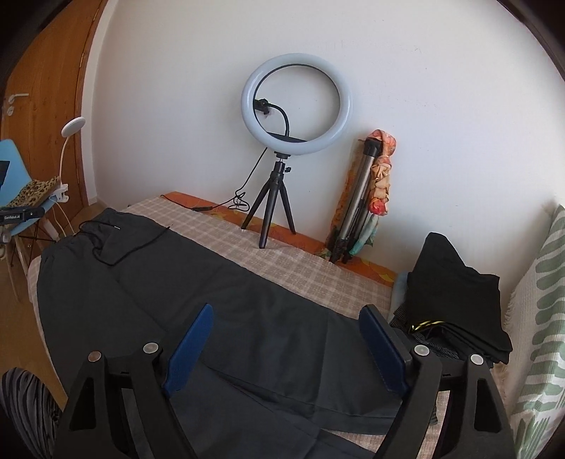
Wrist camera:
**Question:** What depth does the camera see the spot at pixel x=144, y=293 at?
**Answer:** Measured from the camera, the spot at pixel x=144, y=293 is 329 mm away.

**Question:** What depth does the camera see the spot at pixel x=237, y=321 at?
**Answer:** Measured from the camera, the spot at pixel x=237, y=321 is 333 mm away.

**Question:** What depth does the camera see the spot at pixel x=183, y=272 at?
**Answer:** Measured from the camera, the spot at pixel x=183, y=272 is 399 mm away.

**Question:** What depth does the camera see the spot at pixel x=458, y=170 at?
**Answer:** Measured from the camera, the spot at pixel x=458, y=170 is 357 mm away.

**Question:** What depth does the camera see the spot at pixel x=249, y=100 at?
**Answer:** Measured from the camera, the spot at pixel x=249, y=100 is 413 mm away.

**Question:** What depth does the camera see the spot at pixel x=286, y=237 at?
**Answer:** Measured from the camera, the spot at pixel x=286, y=237 is 591 mm away.

